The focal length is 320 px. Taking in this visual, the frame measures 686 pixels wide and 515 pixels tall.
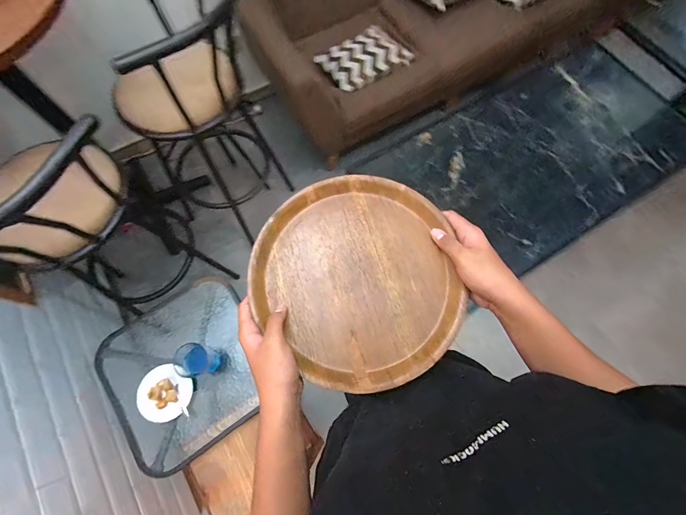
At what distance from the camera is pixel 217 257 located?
1.421 meters

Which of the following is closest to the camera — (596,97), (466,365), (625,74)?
(466,365)

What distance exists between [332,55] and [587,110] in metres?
1.078

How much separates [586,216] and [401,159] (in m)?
0.669

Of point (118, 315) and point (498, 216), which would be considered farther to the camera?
point (118, 315)

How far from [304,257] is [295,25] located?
5.388 feet

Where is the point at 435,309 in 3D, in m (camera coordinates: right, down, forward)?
(0.126, 0.072, 0.442)

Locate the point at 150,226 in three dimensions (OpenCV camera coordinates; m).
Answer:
(-0.855, -0.138, 1.438)

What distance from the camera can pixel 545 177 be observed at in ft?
3.803

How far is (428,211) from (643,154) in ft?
4.229

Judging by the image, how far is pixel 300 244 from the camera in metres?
0.471

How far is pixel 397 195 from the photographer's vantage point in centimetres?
47.9

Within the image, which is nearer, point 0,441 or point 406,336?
point 406,336

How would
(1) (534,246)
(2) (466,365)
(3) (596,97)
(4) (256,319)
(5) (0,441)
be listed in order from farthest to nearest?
(3) (596,97)
(1) (534,246)
(5) (0,441)
(4) (256,319)
(2) (466,365)

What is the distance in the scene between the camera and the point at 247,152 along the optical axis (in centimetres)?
154.3

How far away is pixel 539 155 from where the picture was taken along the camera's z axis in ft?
3.891

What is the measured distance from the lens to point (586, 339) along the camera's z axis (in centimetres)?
150.7

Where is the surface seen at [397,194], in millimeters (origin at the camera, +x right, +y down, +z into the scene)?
(81, -93, 479)

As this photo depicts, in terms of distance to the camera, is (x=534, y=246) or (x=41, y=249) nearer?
(x=41, y=249)

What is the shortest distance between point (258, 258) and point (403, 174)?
86.0 cm

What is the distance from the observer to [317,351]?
1.410ft

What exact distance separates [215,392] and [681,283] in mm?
2041

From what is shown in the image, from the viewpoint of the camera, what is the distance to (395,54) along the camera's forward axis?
1.431 metres
